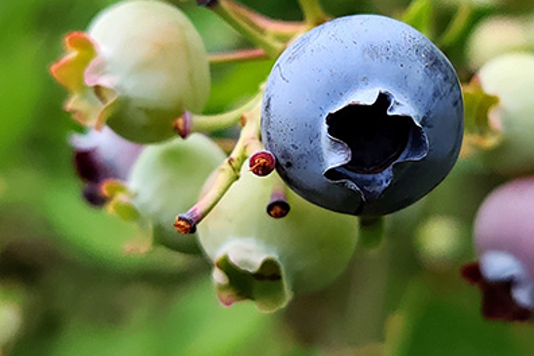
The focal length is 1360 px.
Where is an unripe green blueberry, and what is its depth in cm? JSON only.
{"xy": [273, 244], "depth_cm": 9.3}
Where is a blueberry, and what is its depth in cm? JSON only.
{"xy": [362, 115], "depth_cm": 8.1}
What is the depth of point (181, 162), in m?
0.103
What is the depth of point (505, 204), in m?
0.108
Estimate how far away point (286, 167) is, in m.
0.083
